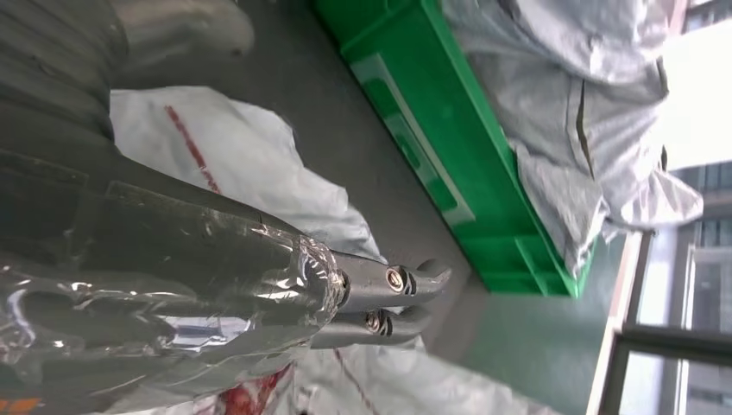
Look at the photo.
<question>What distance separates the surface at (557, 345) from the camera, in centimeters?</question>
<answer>49.8</answer>
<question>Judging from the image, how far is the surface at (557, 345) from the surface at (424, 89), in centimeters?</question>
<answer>41.1</answer>
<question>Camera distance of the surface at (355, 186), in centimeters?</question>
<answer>29.1</answer>
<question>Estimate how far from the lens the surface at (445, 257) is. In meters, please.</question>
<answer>0.358</answer>
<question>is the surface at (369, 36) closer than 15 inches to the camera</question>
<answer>Yes.</answer>
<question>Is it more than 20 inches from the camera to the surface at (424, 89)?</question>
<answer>No.</answer>
